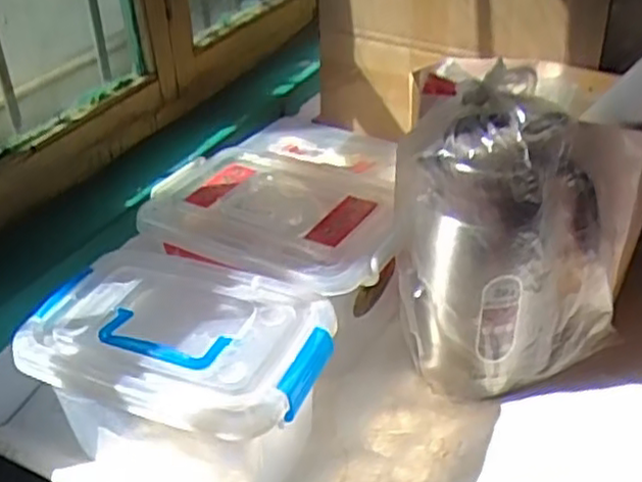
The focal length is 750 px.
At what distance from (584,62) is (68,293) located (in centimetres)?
62.1

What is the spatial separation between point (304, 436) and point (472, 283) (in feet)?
0.748

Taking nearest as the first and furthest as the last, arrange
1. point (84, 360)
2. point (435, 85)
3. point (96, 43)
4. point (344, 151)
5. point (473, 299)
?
point (84, 360) → point (473, 299) → point (435, 85) → point (96, 43) → point (344, 151)

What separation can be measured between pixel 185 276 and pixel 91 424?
17.1 cm

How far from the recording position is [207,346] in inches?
26.15

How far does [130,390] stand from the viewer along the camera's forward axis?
0.616 m

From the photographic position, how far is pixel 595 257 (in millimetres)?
777

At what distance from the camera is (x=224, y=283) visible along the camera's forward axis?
731 millimetres

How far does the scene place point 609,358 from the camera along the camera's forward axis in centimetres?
84.2

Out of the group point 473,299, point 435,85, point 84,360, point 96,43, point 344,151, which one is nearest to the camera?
point 84,360

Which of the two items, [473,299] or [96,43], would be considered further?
[96,43]

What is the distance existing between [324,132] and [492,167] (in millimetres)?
415

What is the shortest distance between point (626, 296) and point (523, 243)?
1.012 ft

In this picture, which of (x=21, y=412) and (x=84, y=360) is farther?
(x=21, y=412)

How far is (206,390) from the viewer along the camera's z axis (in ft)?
2.012

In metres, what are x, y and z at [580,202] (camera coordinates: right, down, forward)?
(0.255, -0.038, 0.744)

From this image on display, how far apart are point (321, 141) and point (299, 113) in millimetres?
168

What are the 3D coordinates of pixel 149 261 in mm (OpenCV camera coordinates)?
(-177, 22, 766)

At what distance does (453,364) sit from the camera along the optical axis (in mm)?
779

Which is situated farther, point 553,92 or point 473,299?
point 553,92

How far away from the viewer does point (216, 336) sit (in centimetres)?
67.3

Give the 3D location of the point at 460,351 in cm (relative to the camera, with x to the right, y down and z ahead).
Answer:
(14.3, 11.4, 77.3)

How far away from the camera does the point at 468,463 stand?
0.734 meters
